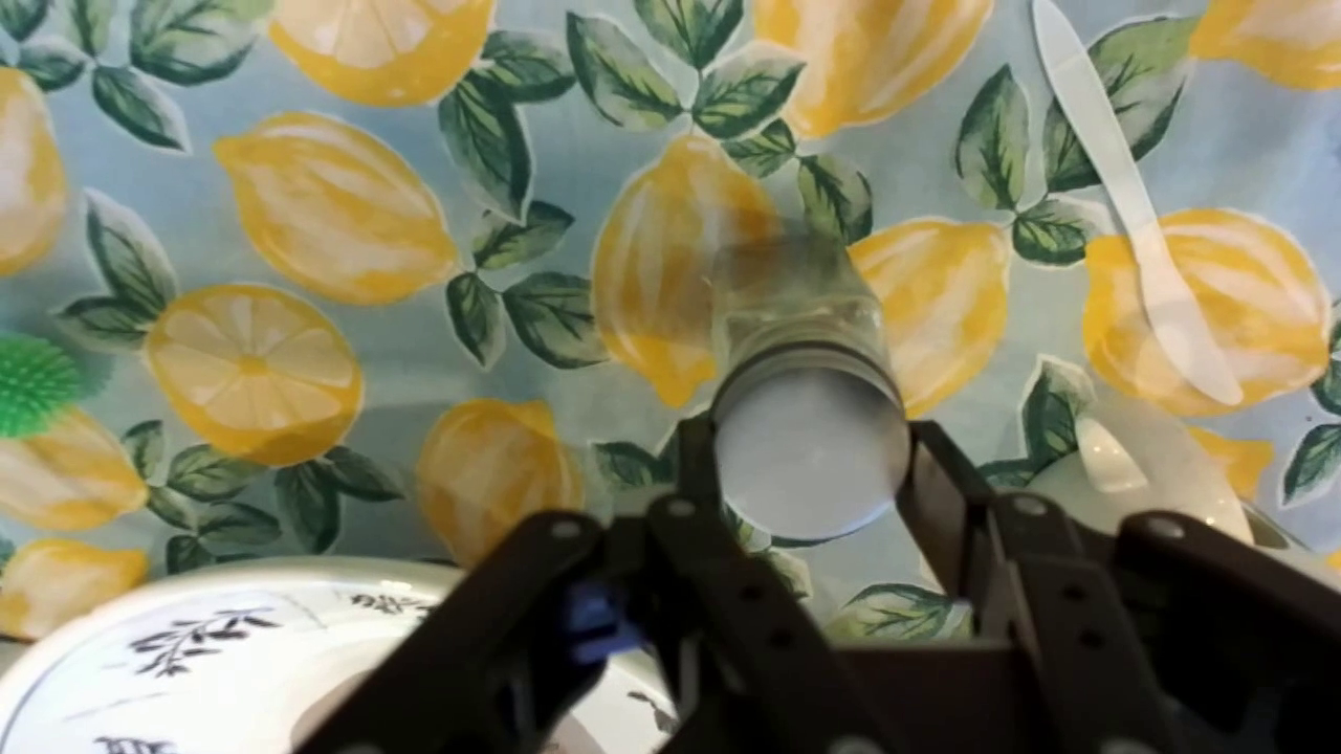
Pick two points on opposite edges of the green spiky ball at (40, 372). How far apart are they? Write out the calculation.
True size ≈ 3.4 cm
Endpoints: (40, 338), (40, 431)
Size in the image = 431 − 338 = 93 px
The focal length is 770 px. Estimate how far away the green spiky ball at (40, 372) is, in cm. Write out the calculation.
Depth = focal length × true size / size in the image = 770 × 3.4 / 93 = 28.2 cm
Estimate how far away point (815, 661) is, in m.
0.084
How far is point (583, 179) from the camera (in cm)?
25.6
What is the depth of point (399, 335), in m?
0.282
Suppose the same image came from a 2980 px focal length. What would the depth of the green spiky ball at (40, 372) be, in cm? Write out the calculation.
Depth = focal length × true size / size in the image = 2980 × 3.4 / 93 = 108.9 cm
